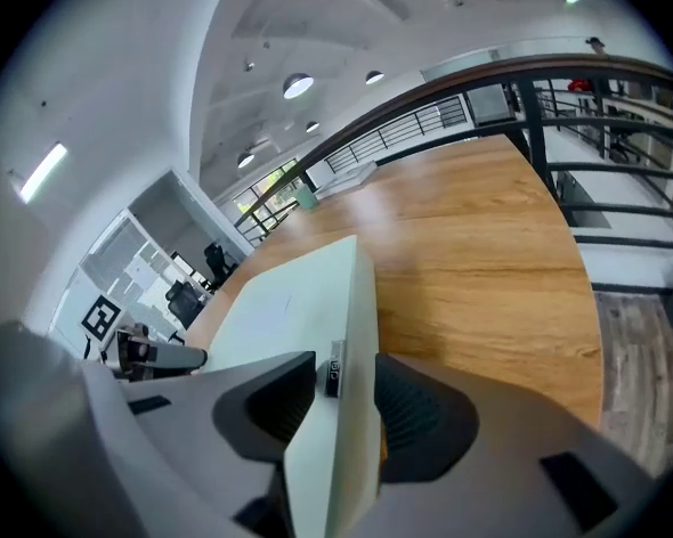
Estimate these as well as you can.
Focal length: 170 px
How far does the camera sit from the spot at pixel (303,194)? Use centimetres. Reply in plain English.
The distance from the camera to the spot at pixel (303,194) is 68.3 cm.
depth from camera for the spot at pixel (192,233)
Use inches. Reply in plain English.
The z-distance from the camera to the spot at pixel (192,233) is 160.6 in.
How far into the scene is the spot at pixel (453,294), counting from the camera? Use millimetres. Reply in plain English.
The distance between the lens and the spot at pixel (453,294) is 150 mm.
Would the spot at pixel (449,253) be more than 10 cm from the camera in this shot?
Yes
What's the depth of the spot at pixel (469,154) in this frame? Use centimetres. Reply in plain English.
The distance between the lens and the spot at pixel (469,154) is 33.5 cm.
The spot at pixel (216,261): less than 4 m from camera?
Yes
